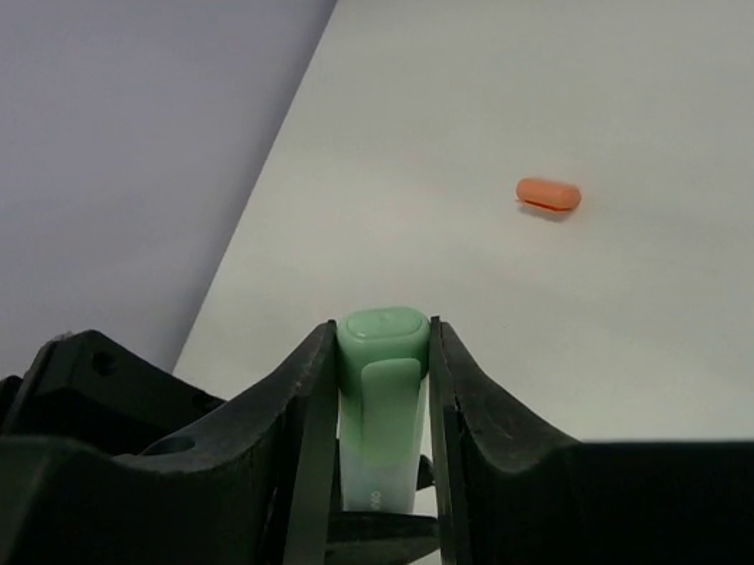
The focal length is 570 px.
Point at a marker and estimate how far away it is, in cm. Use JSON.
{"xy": [384, 340], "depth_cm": 13.9}
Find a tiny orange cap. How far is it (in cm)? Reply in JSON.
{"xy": [549, 195], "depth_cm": 38.0}
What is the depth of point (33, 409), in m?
0.148
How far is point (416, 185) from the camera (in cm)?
50.0
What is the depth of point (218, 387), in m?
0.619
